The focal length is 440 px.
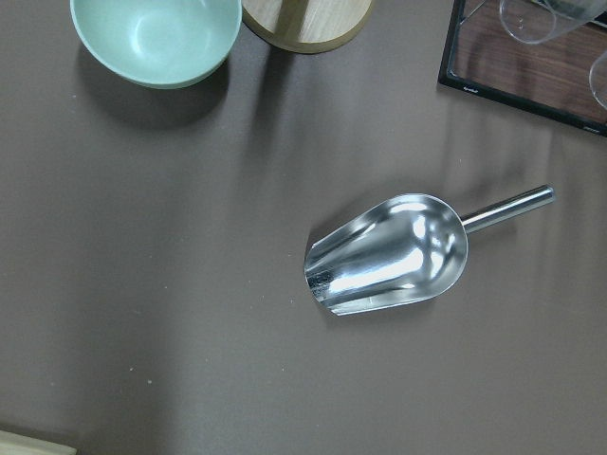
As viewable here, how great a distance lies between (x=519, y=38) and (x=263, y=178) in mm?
278

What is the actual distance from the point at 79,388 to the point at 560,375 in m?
0.464

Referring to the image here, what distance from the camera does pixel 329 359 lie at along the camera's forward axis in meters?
0.412

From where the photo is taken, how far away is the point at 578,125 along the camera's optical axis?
477 millimetres

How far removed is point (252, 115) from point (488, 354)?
1.093ft

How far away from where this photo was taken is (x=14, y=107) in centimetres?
38.1

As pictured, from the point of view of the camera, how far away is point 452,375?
432mm

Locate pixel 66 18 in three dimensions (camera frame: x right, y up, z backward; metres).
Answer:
(-0.215, 0.188, -0.394)

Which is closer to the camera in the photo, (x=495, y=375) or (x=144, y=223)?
(x=144, y=223)

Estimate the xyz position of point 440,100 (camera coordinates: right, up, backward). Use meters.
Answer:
(0.140, 0.129, -0.453)

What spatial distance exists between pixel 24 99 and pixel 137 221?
0.475 ft

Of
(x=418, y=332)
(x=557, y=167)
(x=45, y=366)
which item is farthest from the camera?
(x=557, y=167)

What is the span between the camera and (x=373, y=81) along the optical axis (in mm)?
442

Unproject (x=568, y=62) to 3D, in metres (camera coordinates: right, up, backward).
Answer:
(0.290, 0.180, -0.480)

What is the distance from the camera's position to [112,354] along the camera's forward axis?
380 mm

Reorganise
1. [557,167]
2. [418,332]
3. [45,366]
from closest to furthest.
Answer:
1. [45,366]
2. [418,332]
3. [557,167]

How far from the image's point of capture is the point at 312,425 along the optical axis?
0.405 metres

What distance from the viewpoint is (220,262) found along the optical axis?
1.318 feet

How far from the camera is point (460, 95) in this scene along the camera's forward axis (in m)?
0.458

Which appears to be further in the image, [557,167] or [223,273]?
[557,167]

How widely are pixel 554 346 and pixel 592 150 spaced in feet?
0.715

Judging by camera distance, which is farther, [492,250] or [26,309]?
[492,250]

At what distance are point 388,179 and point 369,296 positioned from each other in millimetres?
118
